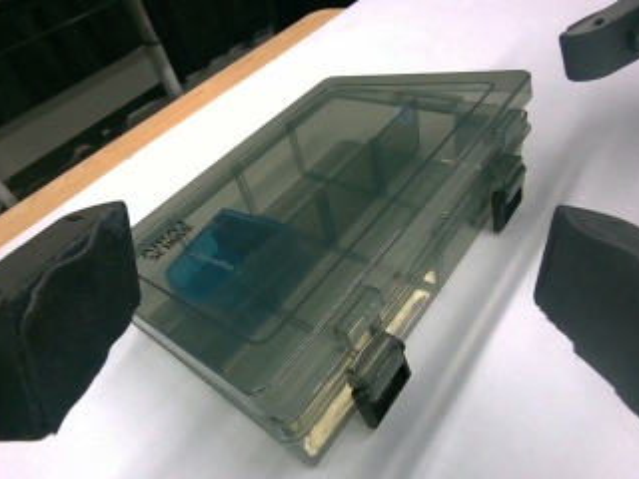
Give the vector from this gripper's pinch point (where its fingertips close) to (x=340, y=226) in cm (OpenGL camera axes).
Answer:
(0.5, 1.4, -12.5)

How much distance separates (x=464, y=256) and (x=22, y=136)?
5.452 feet

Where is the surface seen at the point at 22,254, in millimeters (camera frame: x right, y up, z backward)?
(-50, -3, -70)

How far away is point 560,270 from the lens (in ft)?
0.286

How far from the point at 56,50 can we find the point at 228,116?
176.9 centimetres

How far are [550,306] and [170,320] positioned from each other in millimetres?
137

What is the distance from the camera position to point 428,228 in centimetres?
17.0

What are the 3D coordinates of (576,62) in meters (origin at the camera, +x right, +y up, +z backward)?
(0.093, 0.064, -0.160)

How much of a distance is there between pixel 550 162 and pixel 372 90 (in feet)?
0.371

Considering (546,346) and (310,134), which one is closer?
(546,346)

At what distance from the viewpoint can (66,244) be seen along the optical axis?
0.239 feet

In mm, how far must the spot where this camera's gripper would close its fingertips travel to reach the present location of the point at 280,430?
60

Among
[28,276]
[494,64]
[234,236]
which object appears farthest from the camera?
[494,64]

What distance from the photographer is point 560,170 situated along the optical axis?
24.8 centimetres

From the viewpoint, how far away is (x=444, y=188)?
17.7 cm

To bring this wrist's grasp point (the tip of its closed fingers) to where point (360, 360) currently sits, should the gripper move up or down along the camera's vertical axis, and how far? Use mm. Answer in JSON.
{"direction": "down", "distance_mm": 34}

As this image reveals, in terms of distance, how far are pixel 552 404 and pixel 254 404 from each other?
10.9cm

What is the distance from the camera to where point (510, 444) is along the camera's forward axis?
0.152 m

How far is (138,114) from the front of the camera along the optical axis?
6.850ft

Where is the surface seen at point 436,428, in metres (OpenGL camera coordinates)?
(0.043, -0.070, -0.161)

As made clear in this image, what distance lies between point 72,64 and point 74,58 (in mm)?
29

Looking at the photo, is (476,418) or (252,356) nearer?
(476,418)

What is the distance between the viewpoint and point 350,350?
0.142m

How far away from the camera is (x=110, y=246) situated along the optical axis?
83 millimetres

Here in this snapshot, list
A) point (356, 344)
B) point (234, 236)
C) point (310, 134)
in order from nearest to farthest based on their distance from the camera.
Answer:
point (356, 344) → point (234, 236) → point (310, 134)

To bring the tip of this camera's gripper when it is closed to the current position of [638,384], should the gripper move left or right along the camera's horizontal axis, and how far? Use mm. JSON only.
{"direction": "right", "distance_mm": 45}

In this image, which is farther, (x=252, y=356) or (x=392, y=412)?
(x=252, y=356)
